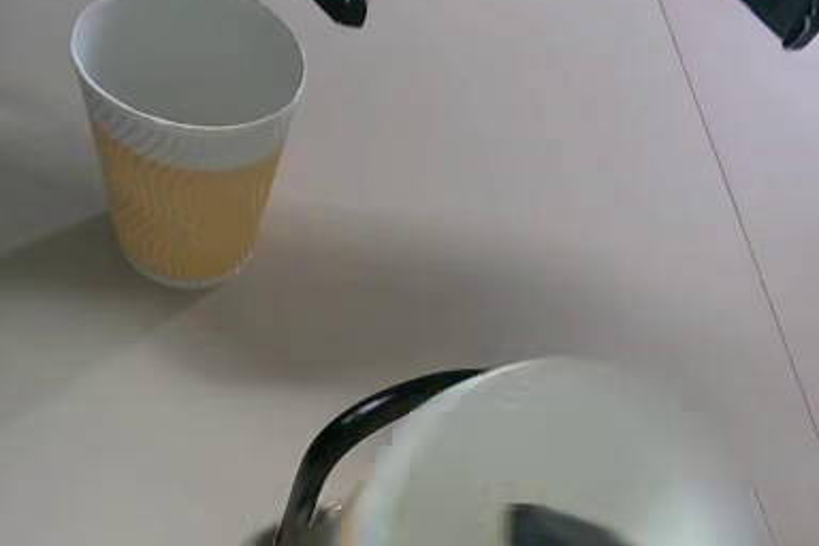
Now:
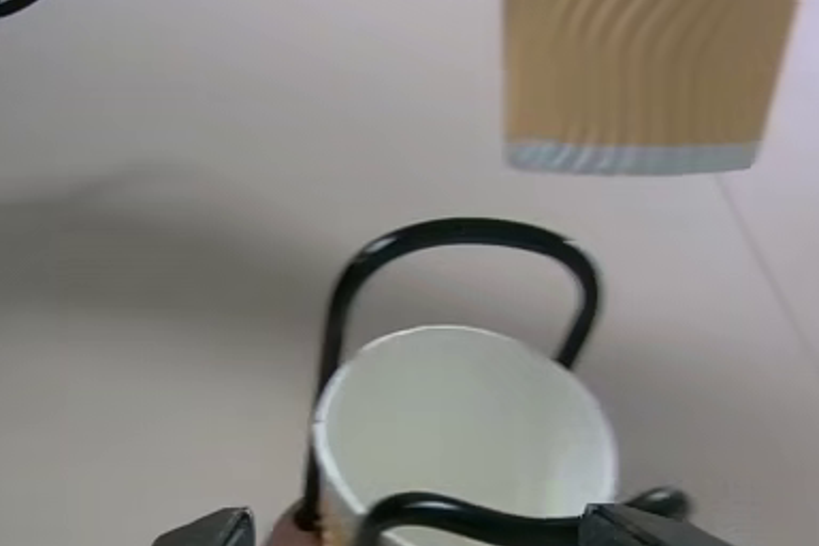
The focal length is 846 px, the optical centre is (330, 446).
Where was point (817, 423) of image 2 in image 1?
[805, 475]
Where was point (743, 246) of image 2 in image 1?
[744, 260]
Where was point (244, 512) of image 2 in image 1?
on the gripper
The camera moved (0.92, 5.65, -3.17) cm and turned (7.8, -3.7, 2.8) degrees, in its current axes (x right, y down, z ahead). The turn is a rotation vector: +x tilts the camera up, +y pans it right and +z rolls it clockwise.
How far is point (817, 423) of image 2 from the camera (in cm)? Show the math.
Match in image 1: (805, 475)
Lens distortion: small
Corrected for the turn = (805, 475) rotated by (-7.8, 3.7, -2.8) degrees = (890, 569)
Disparity in y = 569 − 423 = 146 px
Pixels from centre = 569 − 446 = 123 px
Depth = (focal length × move down − pixels from centre × move ahead) ÷ disparity = (846 × 5.65 − 123 × (-3.17)) ÷ 146 = (4779.9 − (-389.91)) ÷ 146 = 5169.81 ÷ 146 = 35.4 cm
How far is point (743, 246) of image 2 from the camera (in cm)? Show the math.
Match in image 1: (744, 260)
Lens distortion: small
Corrected for the turn = (744, 260) rotated by (-7.8, 3.7, -2.8) degrees = (797, 352)
Disparity in y = 352 − 246 = 106 px
Pixels from centre = 352 − 446 = -94 px
Depth = (focal length × move down − pixels from centre × move ahead) ÷ disparity = (846 × 5.65 − (-94) × (-3.17)) ÷ 106 = (4779.9 − 297.98) ÷ 106 = 4481.92 ÷ 106 = 42.3 cm
